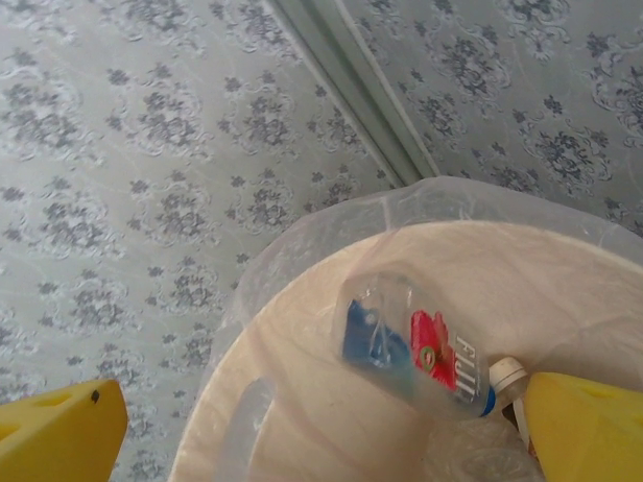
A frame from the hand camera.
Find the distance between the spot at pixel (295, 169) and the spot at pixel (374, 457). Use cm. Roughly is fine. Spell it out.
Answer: twenty-eight centimetres
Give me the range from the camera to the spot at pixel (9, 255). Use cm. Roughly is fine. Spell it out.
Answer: thirty-two centimetres
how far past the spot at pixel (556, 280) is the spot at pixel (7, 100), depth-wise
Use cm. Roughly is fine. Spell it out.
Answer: eight centimetres
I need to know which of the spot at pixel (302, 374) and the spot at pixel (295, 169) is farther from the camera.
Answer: the spot at pixel (295, 169)
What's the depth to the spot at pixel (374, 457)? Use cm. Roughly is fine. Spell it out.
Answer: thirty-five centimetres
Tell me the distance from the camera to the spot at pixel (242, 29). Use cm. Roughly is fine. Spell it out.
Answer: thirty-two centimetres
